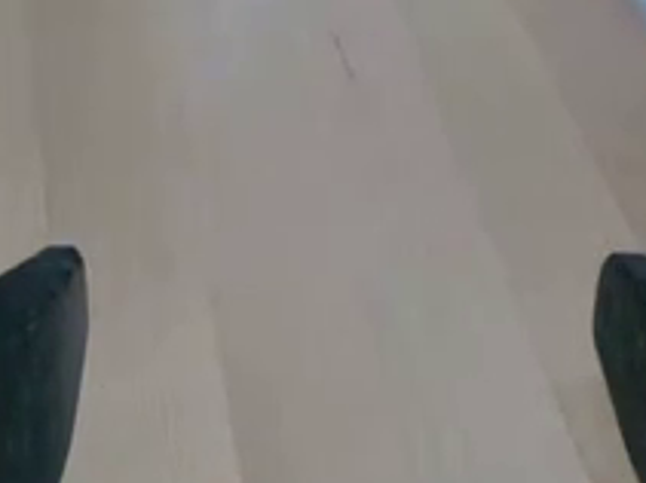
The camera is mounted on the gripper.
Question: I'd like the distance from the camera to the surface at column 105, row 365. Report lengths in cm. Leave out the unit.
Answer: 28.8

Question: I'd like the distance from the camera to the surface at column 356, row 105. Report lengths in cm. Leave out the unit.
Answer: 35.5

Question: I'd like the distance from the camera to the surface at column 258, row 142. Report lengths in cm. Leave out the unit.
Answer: 34.1

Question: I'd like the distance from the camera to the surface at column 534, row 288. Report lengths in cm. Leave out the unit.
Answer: 31.7

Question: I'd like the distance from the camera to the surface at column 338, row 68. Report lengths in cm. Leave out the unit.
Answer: 36.5

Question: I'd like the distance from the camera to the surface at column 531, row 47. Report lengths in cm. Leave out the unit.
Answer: 38.1

